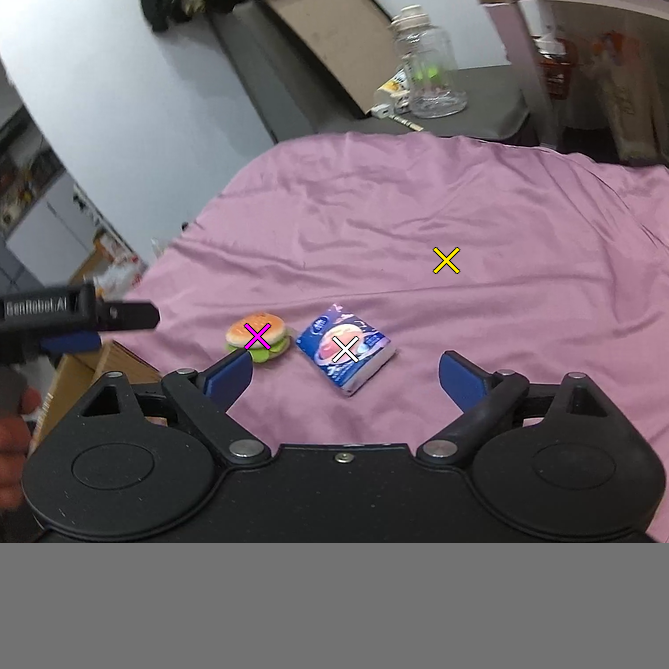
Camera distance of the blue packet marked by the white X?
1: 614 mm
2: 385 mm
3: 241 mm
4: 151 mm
3: 241 mm
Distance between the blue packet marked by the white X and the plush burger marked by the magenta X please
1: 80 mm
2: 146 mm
1: 80 mm
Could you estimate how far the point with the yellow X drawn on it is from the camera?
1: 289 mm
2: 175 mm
1: 289 mm
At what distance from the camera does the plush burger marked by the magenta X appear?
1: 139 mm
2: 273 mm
2: 273 mm
